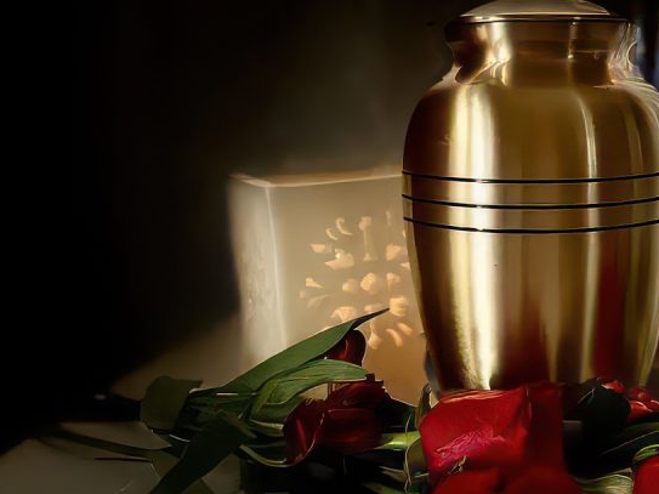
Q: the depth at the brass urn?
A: 946 millimetres
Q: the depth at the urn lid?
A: 962 millimetres
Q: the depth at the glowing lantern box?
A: 1133 millimetres
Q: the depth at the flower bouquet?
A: 828 millimetres
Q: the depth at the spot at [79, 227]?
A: 1362 millimetres
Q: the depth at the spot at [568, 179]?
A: 948 millimetres
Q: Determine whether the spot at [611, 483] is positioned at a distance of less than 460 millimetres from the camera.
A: No
